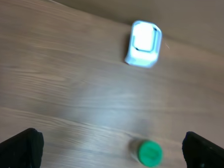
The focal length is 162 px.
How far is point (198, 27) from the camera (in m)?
0.546
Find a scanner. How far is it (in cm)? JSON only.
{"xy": [143, 44], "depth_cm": 51.1}
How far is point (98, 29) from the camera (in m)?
0.574
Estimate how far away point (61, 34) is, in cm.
53.9
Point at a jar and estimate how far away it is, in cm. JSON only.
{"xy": [150, 153], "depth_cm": 42.3}
